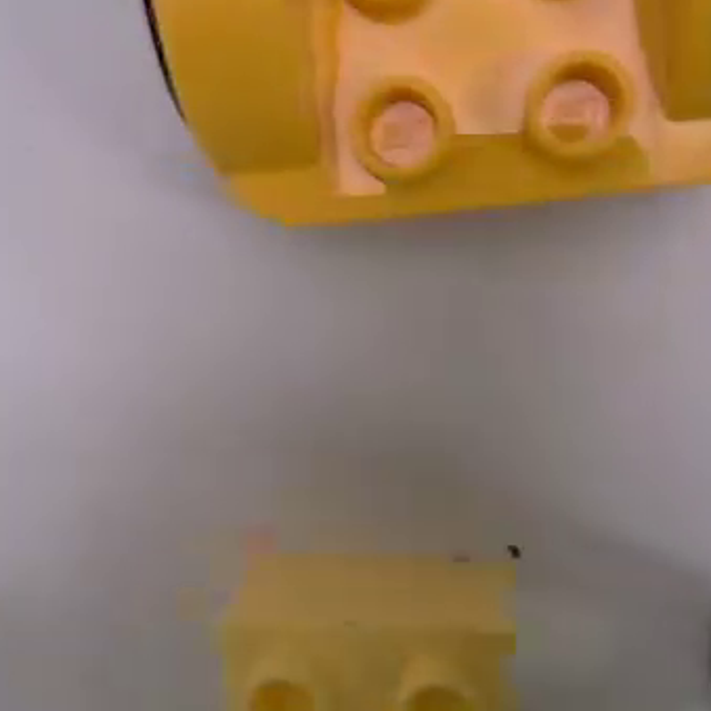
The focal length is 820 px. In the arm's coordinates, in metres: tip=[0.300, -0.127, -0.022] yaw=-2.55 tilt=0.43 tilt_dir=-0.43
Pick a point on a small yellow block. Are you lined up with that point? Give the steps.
Small yellow block: at (363, 678)
Spot straight below the gripper: (332, 657)
Gap right in the picture ≈ 0.005 m
Gap up in the picture ≈ 0.002 m
Picture right, in the arm's axes = (cos(yaw), sin(yaw)) = (cos(-2.55), sin(-2.55)) = (-0.830, -0.558)
Picture up, in the arm's axes = (-sin(yaw), cos(yaw)) = (0.558, -0.830)
Move = gap right × picture right + gap up × picture up = 0.005 × (-0.830, -0.558) + 0.002 × (0.558, -0.830) = (-0.003, -0.004) m
Target = tip + move = (0.300, -0.127) + (-0.003, -0.004) = (0.297, -0.131) m
Distance to move = √((-0.003)² + (-0.004)²) = 0.005 m
Lined up (within 0.02 m)? 0.005 < 0.02, so yes
